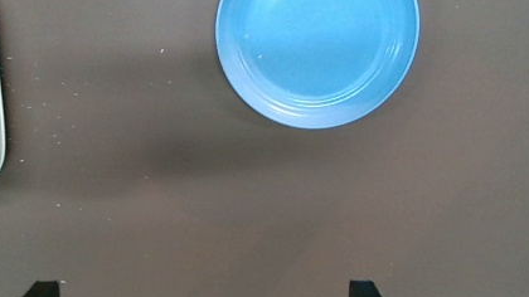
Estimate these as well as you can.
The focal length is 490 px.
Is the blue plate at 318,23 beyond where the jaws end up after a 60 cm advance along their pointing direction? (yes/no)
no
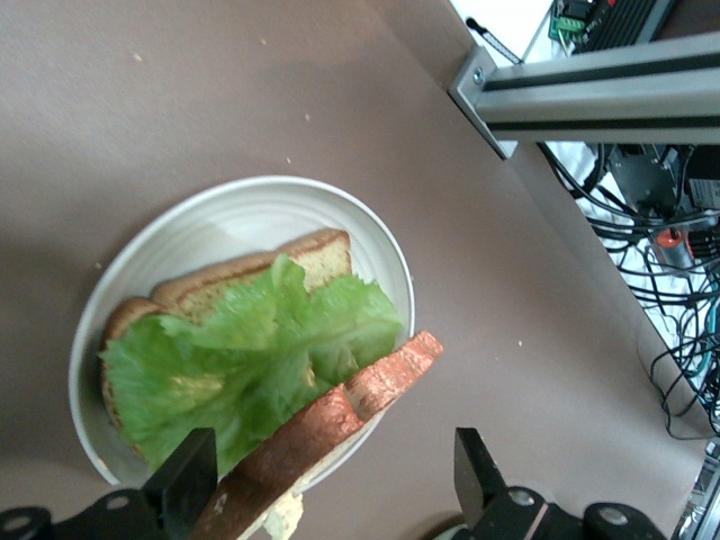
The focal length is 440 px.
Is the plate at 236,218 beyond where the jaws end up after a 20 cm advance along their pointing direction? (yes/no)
no
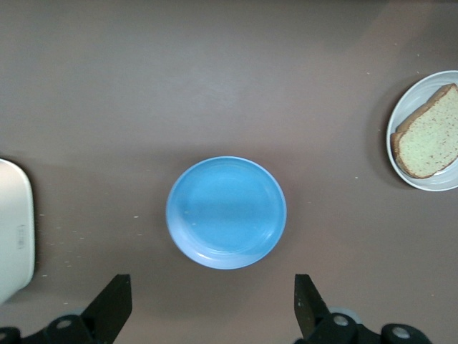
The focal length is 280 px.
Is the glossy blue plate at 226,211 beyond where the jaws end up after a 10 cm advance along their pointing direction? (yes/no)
yes
